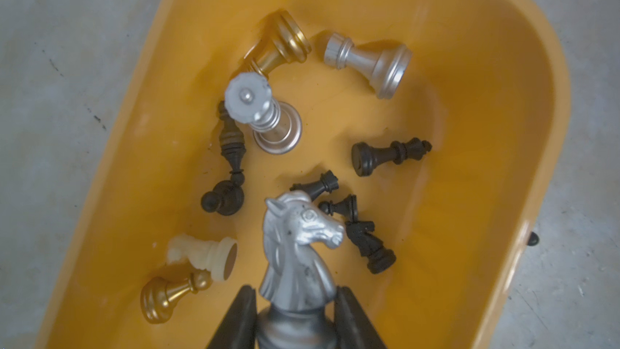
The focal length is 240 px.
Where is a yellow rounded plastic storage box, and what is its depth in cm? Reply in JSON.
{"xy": [482, 94], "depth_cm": 11.7}
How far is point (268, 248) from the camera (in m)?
0.08
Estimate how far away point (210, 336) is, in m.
0.16
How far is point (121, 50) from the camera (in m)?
0.17
